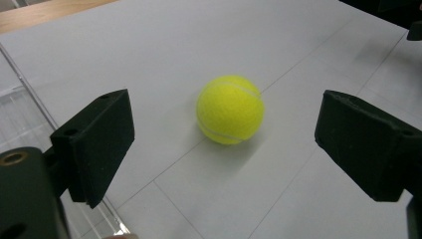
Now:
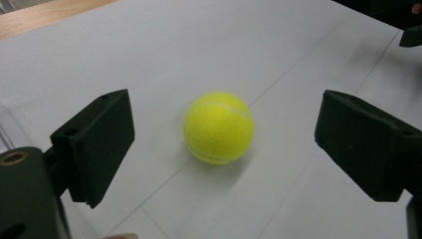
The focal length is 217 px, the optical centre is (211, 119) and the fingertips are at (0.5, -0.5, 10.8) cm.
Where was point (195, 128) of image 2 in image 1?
[208, 107]
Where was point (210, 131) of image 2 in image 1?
[223, 109]
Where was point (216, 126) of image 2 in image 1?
[228, 104]
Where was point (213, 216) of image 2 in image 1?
[223, 193]
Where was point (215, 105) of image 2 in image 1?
[227, 84]
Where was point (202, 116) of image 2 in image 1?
[215, 94]
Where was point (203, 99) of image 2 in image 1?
[215, 81]
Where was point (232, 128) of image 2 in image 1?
[243, 107]
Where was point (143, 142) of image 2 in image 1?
[154, 126]
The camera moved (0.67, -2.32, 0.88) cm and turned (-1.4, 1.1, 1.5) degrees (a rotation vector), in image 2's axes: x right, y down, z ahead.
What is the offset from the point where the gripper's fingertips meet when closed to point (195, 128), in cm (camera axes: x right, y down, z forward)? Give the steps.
Same point in image 1: (208, 107)
Lens distortion: small
Without the rotation = (208, 107) rotated by (1.4, -1.1, -1.5) degrees = (203, 102)
Shift in y = 102 - 128 = -26 px
Pixels from centre = 102 - 119 = -17 px
Depth = (focal length * move down - pixels from centre * move ahead) / shift = (217 * (-2.32) - (-17) * 0.88) / (-26) = (-503.44 - (-14.96)) / (-26) = -488.48 / (-26) = 18.8 cm
Right of the camera = (x - centre x) * depth / focal length = (195 - 211) * 18.8 / 217 = -1.4 cm
Down from the camera = (y - centre y) * depth / focal length = (128 - 119) * 18.8 / 217 = 0.8 cm
Offset = (right, down, depth) - fingertips = (-1.4, 0.8, 18.8) - (0.5, -0.5, 10.8) = (-1.9, 1.3, 8.0) cm
Is that point where the fingertips would close? no
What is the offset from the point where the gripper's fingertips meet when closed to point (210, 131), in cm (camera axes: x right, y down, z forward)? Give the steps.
Same point in image 1: (223, 109)
Lens distortion: small
Without the rotation = (223, 109) rotated by (1.4, -1.1, -1.5) degrees = (219, 103)
Shift in y = 103 - 131 = -28 px
Pixels from centre = 103 - 119 = -16 px
Depth = (focal length * move down - pixels from centre * move ahead) / shift = (217 * (-2.32) - (-16) * 0.88) / (-28) = (-503.44 - (-14.08)) / (-28) = -489.36 / (-28) = 17.5 cm
Right of the camera = (x - centre x) * depth / focal length = (210 - 211) * 17.5 / 217 = -0.1 cm
Down from the camera = (y - centre y) * depth / focal length = (131 - 119) * 17.5 / 217 = 1.0 cm
Offset = (right, down, depth) - fingertips = (-0.1, 1.0, 17.5) - (0.5, -0.5, 10.8) = (-0.6, 1.5, 6.7) cm
Is that point where the fingertips would close? no
